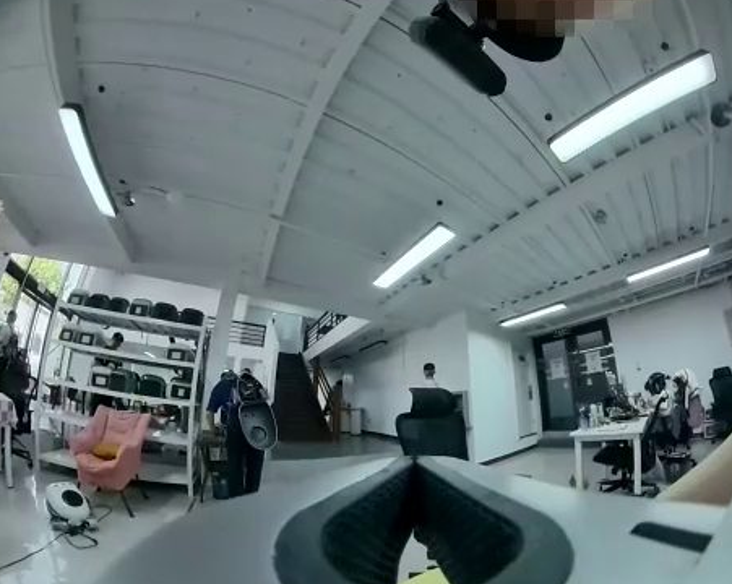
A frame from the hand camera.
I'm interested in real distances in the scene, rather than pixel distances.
1. Distance of the spot at [542, 437] relative to the spot at [192, 398]? Round it.
Around 6.1 meters, point to point.
2. distance camera the spot at [314, 433]
Round it.
Close to 4.9 meters.
3. Give the depth of the spot at [296, 198] relative to the camera. Round it.
The camera is 2.3 meters from the spot at [296, 198].
4. Please report the distance between the lens and the spot at [542, 437]. Round it.
That's 3.7 meters.
5. Let me know whether the spot at [604, 245] is farther from the camera than 0.88 meters.
Yes.
6. What's the camera depth reading for the spot at [327, 377]? Round it.
The spot at [327, 377] sits about 6.1 meters away.
